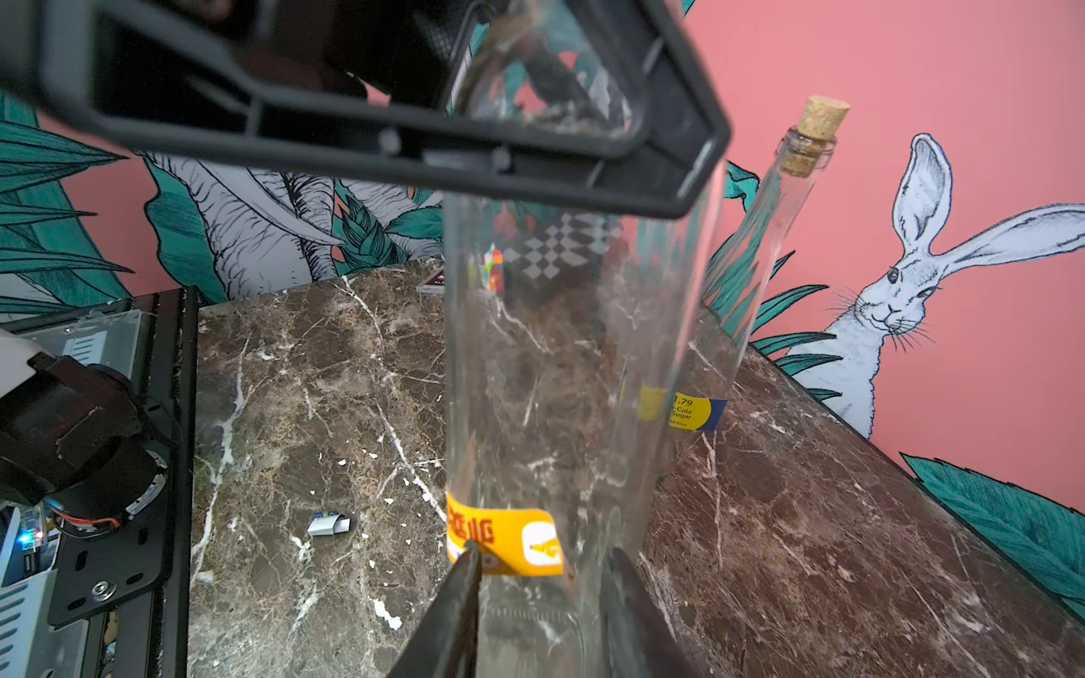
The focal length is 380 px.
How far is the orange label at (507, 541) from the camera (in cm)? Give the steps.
Physical span ≈ 2.9 cm
Edges: (447, 530), (561, 551)
Apparent span = √((561 - 447)² + (551 - 530)²) = 116 px
Distance from the camera = focal length × physical span / apparent span = 380 × 2.9 / 116 = 9.5 cm
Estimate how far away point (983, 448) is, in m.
0.418
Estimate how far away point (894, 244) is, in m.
0.435
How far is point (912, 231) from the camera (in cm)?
41.9
